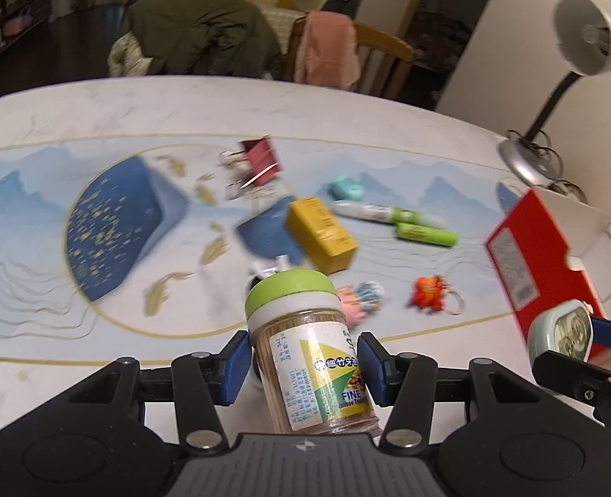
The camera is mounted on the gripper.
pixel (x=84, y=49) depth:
2117 millimeters
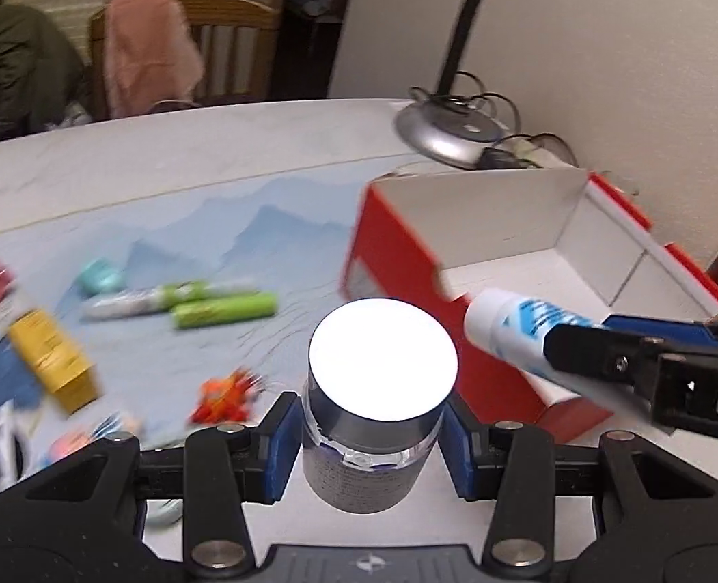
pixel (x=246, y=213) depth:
492 millimeters
